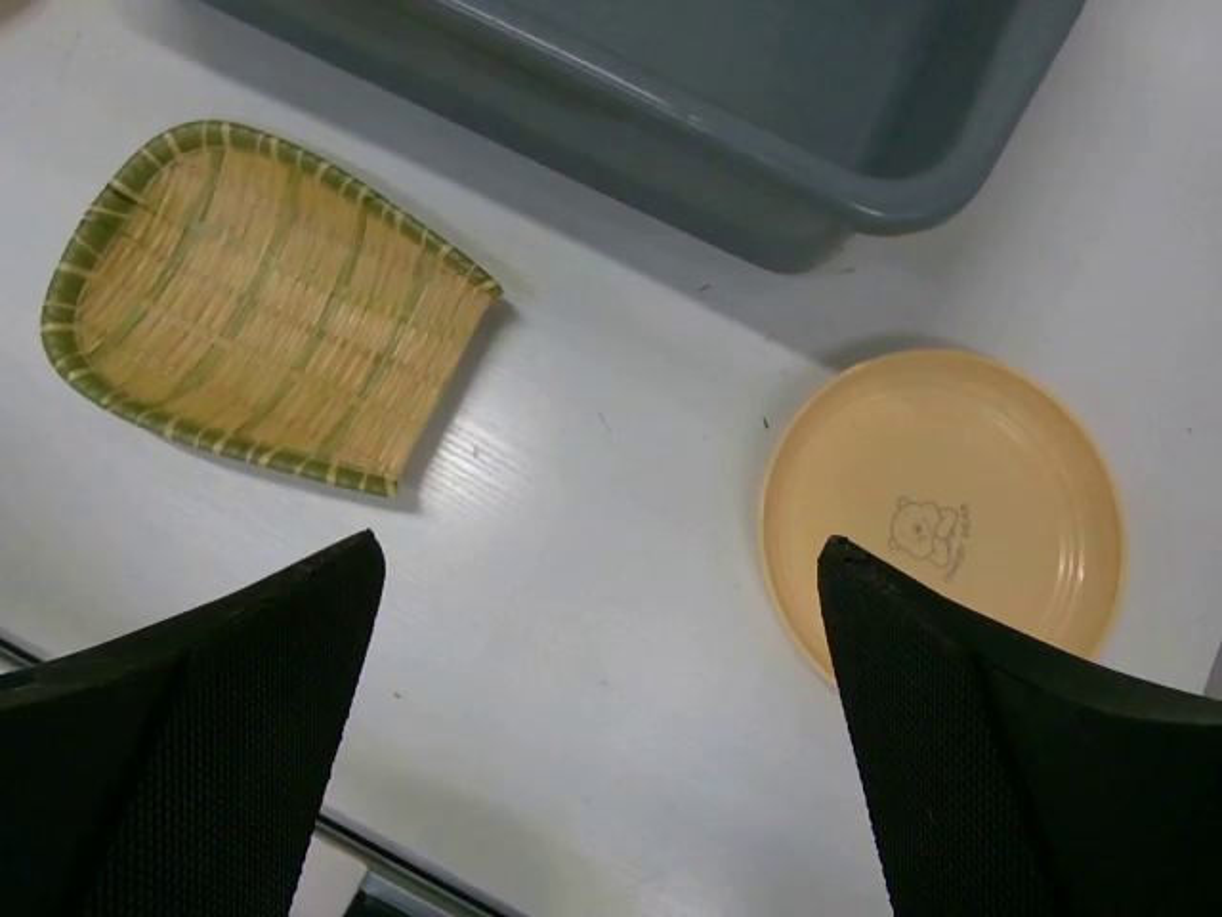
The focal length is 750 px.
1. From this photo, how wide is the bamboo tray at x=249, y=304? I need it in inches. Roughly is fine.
8 in
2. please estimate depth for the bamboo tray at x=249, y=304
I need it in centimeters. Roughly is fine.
41 cm
